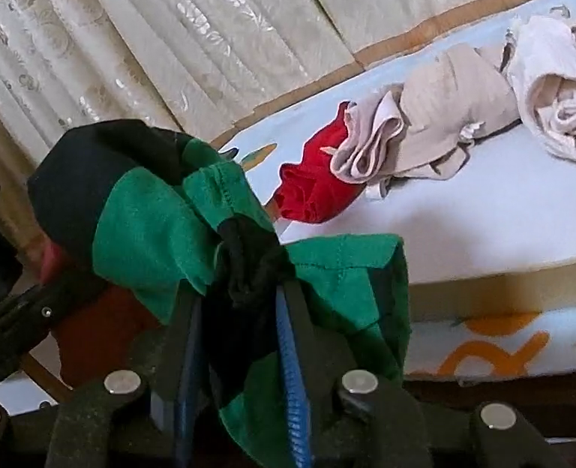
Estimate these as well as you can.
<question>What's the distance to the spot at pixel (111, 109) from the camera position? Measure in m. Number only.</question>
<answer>1.030</answer>
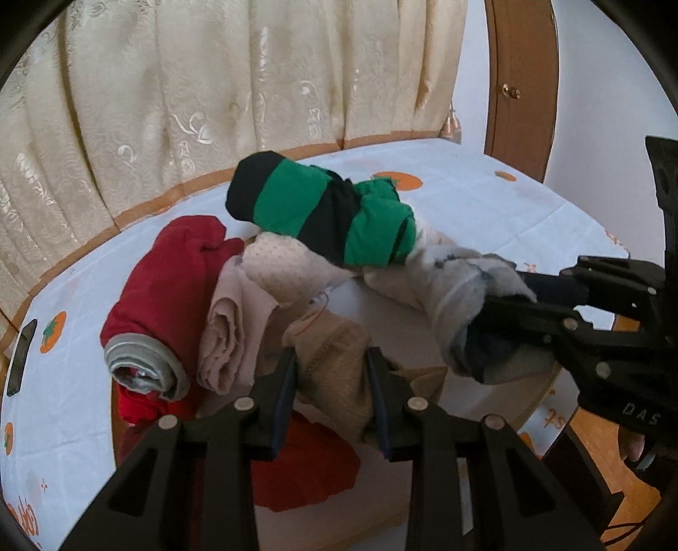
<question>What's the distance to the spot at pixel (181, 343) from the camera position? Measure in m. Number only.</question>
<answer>0.123</answer>
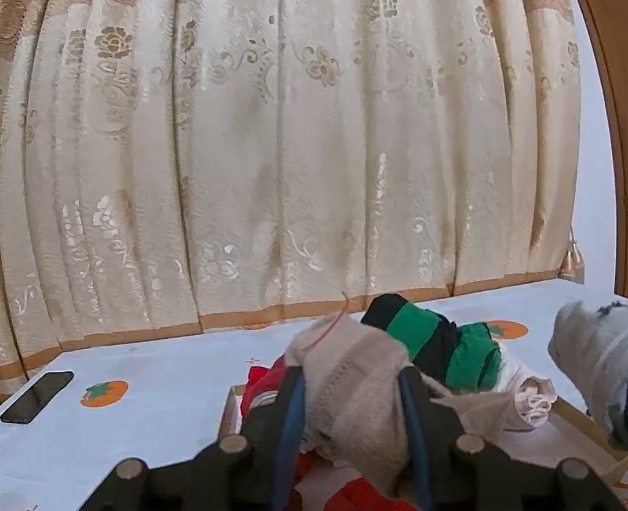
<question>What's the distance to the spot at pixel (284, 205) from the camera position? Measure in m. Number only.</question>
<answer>0.616</answer>
